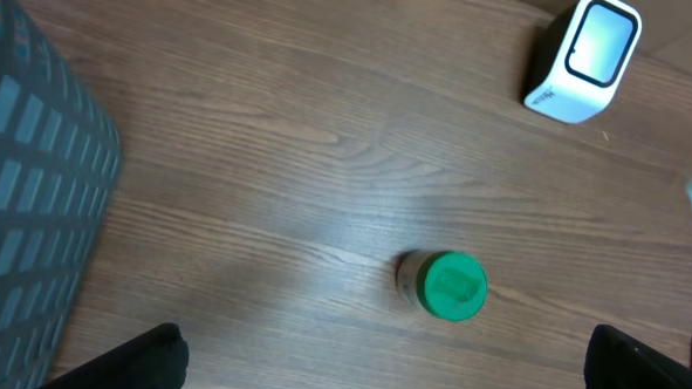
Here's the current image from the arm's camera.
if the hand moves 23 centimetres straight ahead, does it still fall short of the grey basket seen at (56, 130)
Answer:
no
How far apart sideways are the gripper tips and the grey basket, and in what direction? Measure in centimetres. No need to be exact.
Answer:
left by 19 centimetres
